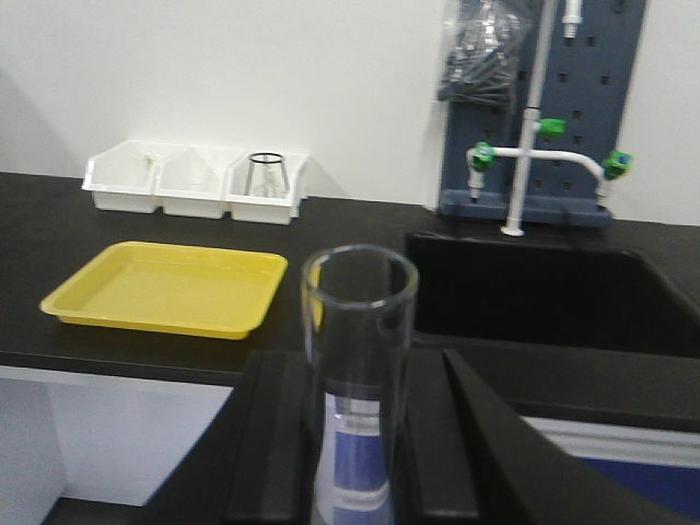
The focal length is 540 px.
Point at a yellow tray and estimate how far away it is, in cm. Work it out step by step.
Pixel: (210, 292)
Opposite edges: (69, 279), (272, 298)
Size in pixels = sqrt((272 - 69)^2 + (298 - 279)^2) = 204 px
Real size: about 34.1 cm
Depth = focal length * real size / size in pixels = 540 * 34.1 / 204 = 90.3 cm
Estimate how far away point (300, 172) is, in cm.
131.7
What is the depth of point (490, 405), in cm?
9.7
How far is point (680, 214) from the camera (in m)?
1.406
